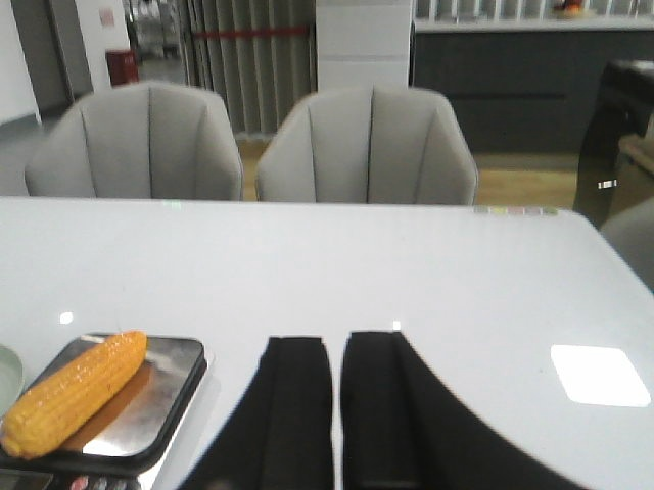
The scale seen at (x=169, y=394) has a depth from the camera of 43.2 cm.
Of the spot at pixel (x=30, y=315) and the spot at pixel (x=159, y=103), the camera is farther from the spot at pixel (x=159, y=103).
The spot at pixel (x=452, y=355) appears at a camera distance of 53.5 cm.
The spot at pixel (x=379, y=388) appears at a camera distance of 9.9 cm.
The spot at pixel (x=195, y=390) is at a depth of 45.9 cm.
Measured from the camera, the spot at pixel (x=480, y=442) is 7.7 cm away.
By my estimate, the spot at pixel (x=441, y=185) is 107.3 cm from the camera.
